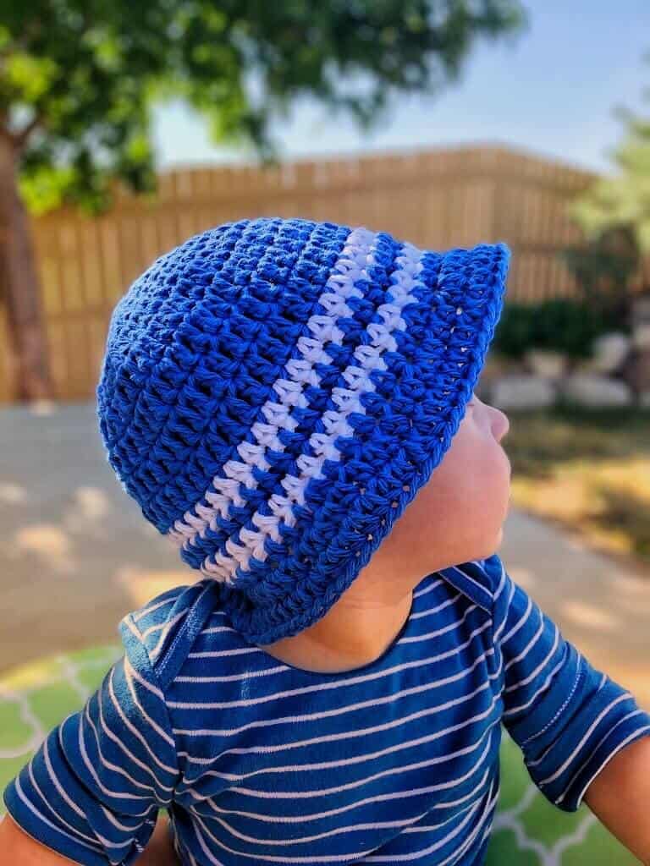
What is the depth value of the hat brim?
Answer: 18.0 inches
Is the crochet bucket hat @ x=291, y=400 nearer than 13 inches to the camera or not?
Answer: no
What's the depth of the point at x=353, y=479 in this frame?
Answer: 17.9 inches
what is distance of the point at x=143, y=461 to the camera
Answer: 18.8 inches
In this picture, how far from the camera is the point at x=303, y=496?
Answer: 18.0 inches
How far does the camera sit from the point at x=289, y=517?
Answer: 18.1 inches
